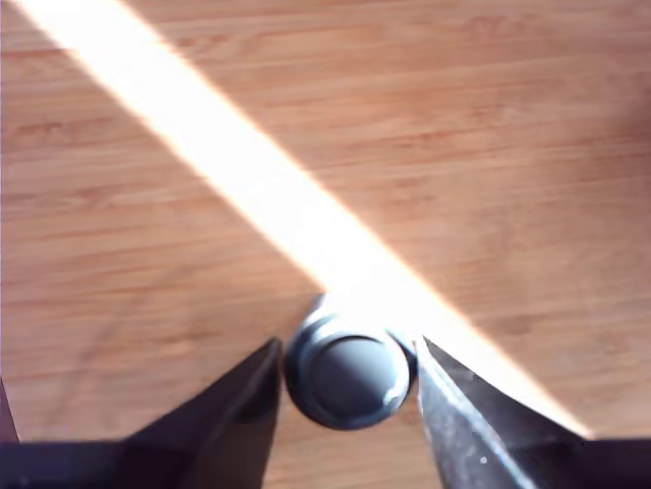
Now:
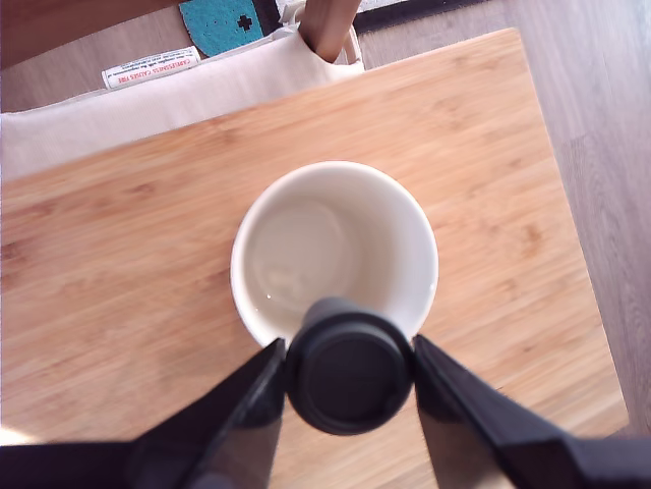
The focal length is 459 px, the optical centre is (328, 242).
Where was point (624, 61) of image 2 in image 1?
out of view
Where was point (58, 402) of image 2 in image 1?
[412, 190]
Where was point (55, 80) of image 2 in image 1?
out of view
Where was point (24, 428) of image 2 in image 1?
[361, 211]
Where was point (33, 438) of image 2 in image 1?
[366, 228]
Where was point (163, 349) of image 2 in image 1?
[563, 161]
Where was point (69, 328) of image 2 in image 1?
[462, 86]
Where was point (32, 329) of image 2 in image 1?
[415, 71]
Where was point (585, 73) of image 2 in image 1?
out of view
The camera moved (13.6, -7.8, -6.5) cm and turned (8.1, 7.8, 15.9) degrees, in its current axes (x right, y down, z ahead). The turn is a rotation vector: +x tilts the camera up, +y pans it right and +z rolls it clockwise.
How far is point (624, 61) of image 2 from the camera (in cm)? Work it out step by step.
Match in image 1: out of view, so can't triangulate
Estimated depth ~ 124.7 cm
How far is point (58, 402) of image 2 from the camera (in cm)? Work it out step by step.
Match in image 1: (412, 190)
Lens distortion: small
With the camera's turn undone = (412, 190) rotated by (-8.1, -7.8, -15.9) degrees = (341, 243)
Shift in x = 341 - 58 = 283 px
Pixels from centre = 341 - 328 = 13 px
Depth = (focal length * move right - pixels from centre * move ahead) / shift = (459 * 13.6 - 13 * (-6.5)) / 283 = (6242.4 - (-84.5)) / 283 = 6326.9 / 283 = 22.4 cm
